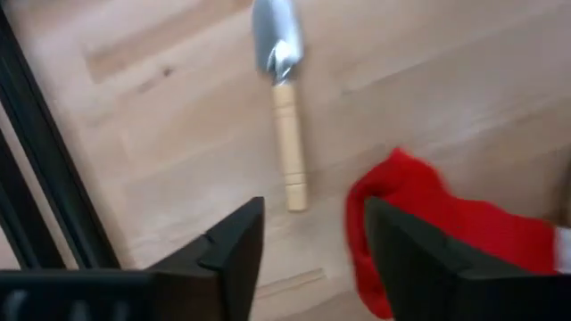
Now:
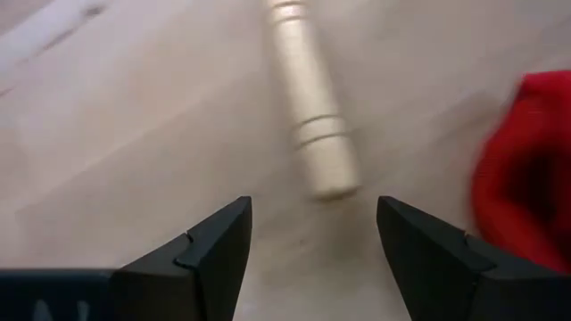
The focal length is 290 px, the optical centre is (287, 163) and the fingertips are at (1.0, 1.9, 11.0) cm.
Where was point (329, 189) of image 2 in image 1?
[294, 209]
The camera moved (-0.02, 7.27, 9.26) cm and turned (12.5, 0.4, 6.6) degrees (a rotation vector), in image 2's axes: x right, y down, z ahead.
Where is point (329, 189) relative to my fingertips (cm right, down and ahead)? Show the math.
Match in image 1: (294, 209)
Lens distortion: small
Without the rotation = (294, 209) rotated by (-12.5, -0.4, -6.6) degrees = (302, 276)
Disparity in y = 276 - 189 = 87 px
Pixels from centre = 276 - 163 = 113 px
Depth = (focal length * move down - pixels from centre * move ahead) / disparity = (290 * 7.27 - 113 * 9.26) / 87 = (2108.3 - 1046.38) / 87 = 1061.92 / 87 = 12.2 cm
Right of the camera = (x - centre x) * depth / focal length = (329 - 287) * 12.2 / 290 = 1.8 cm
Down from the camera = (y - centre y) * depth / focal length = (189 - 163) * 12.2 / 290 = 1.1 cm
From the fingertips = (right, down, depth) - fingertips = (1.8, 1.1, 12.2) - (1.0, 1.9, 11.0) = (0.8, -0.8, 1.2) cm
Between the fingers? maybe
